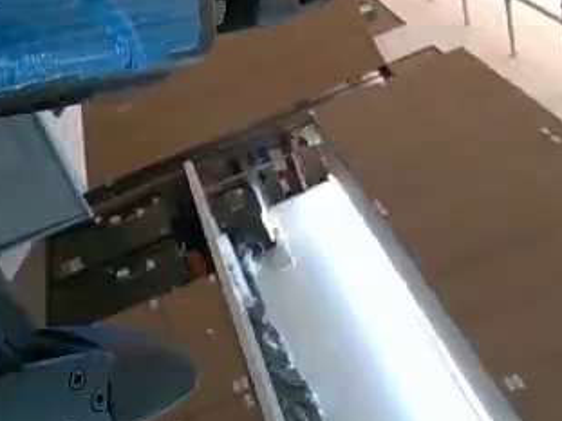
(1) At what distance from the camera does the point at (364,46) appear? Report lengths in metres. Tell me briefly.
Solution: I'd say 3.73 m.
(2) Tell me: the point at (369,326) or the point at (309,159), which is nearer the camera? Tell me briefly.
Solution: The point at (369,326) is closer.
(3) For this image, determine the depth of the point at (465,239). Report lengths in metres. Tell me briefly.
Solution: About 2.61 m.
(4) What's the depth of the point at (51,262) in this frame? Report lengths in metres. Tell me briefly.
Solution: It's roughly 3.10 m from the lens.
